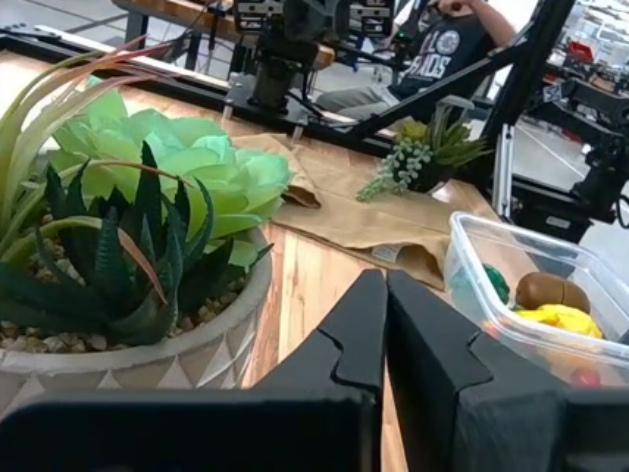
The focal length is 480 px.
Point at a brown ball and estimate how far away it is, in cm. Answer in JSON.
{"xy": [543, 288], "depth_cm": 43.9}
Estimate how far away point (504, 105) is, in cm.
75.1
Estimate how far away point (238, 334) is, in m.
0.153
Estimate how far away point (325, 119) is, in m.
0.764
